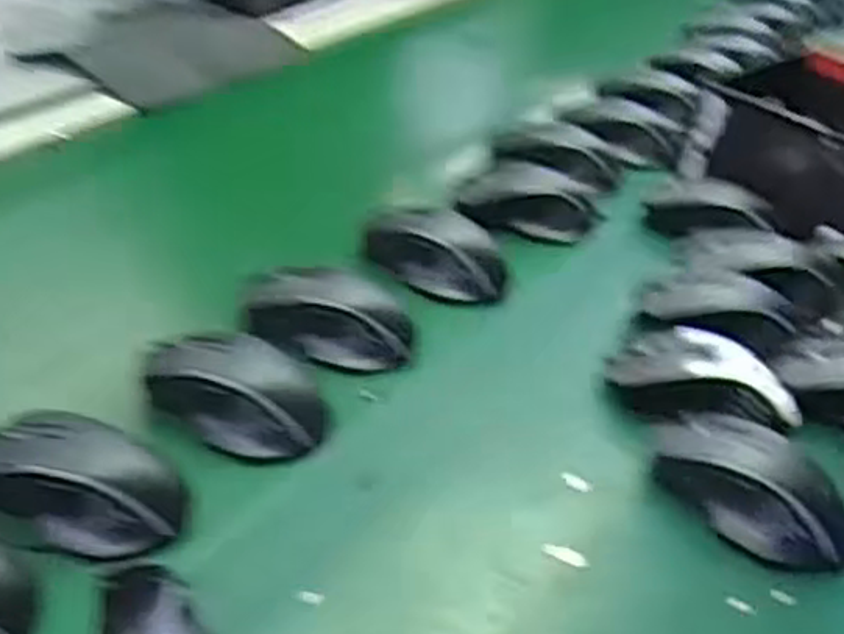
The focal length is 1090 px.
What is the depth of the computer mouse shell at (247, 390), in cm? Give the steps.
Edges: (156, 344), (320, 445)
Actual span ≈ 11.1 cm
Span in the image = √((320 − 156)² + (445 − 344)²) = 193 px
Depth = focal length × actual span / span in the image = 1090 × 11.1 / 193 = 62.7 cm
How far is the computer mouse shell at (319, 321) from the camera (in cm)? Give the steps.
Edges: (246, 293), (415, 345)
Actual span ≈ 11.2 cm
Span in the image = √((415 − 246)² + (345 − 293)²) = 177 px
Depth = focal length × actual span / span in the image = 1090 × 11.2 / 177 = 69.0 cm
